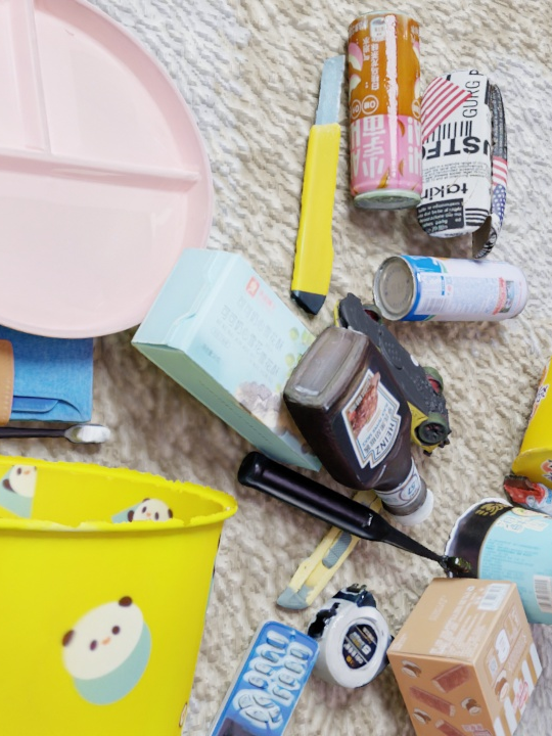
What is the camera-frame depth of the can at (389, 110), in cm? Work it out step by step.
Edges: (383, 12), (385, 209)
Physical size across the view ~ 15.7 cm
Size in pixels = sqrt((385 - 383)**2 + (209 - 12)**2) = 197 px
Focal length ~ 940 px
Distance from the camera = focal length * physical size / size in pixels = 940 * 15.7 / 197 = 74.9 cm
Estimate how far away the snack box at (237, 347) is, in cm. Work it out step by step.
Edges: (143, 320), (320, 467)
Physical size across the view ~ 15.7 cm
Size in pixels = sqrt((320 - 143)**2 + (467 - 320)**2) = 230 px
Distance from the camera = focal length * physical size / size in pixels = 940 * 15.7 / 230 = 64.2 cm
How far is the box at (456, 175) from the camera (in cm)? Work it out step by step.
Edges: (479, 72), (473, 257)
Physical size across the view ~ 15.7 cm
Size in pixels = sqrt((479 - 473)**2 + (257 - 72)**2) = 185 px
Distance from the camera = focal length * physical size / size in pixels = 940 * 15.7 / 185 = 79.8 cm
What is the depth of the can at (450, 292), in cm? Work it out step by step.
Edges: (372, 288), (528, 289)
Physical size across the view ~ 13.1 cm
Size in pixels = sqrt((528 - 372)**2 + (289 - 288)**2) = 156 px
Distance from the camera = focal length * physical size / size in pixels = 940 * 13.1 / 156 = 78.9 cm
